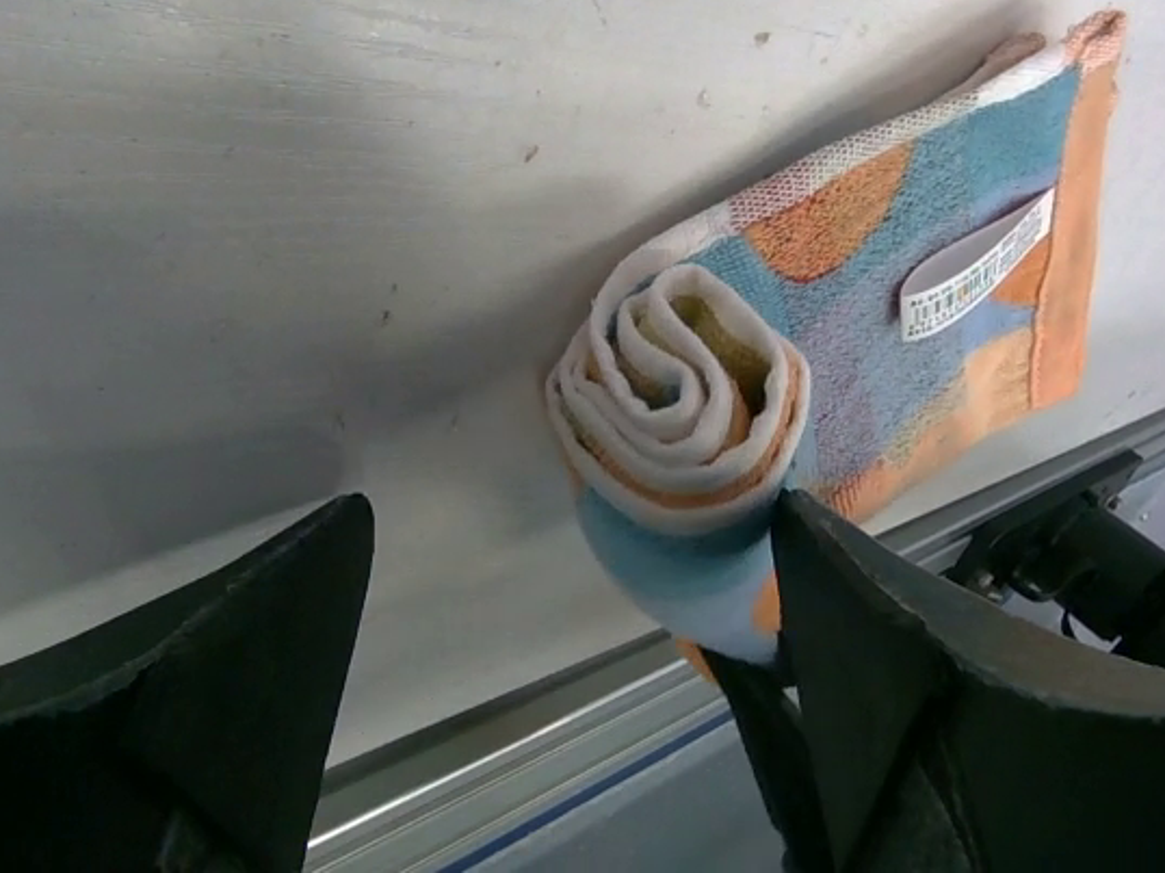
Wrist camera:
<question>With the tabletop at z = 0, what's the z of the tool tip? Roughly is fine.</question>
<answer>1 inch</answer>
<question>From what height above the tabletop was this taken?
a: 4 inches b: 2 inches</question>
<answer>a</answer>
